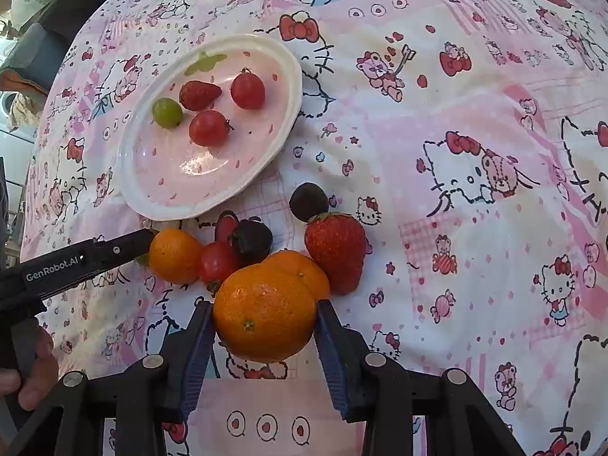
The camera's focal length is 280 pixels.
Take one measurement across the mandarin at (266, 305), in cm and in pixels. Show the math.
Real size: about 4.0 cm
Endpoints: (253, 361), (275, 267)
Size in the image = sqrt((275 - 253)^2 + (361 - 267)^2) = 97 px
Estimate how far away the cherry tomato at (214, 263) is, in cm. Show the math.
Real size: about 2.8 cm
Endpoints: (200, 275), (232, 248)
Size in the image = sqrt((232 - 200)^2 + (275 - 248)^2) = 42 px
Distance = focal length * real size / size in the image = 280 * 2.8 / 42 = 18.7 cm
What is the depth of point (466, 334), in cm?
11.3
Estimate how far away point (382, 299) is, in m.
0.143
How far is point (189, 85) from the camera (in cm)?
23.5
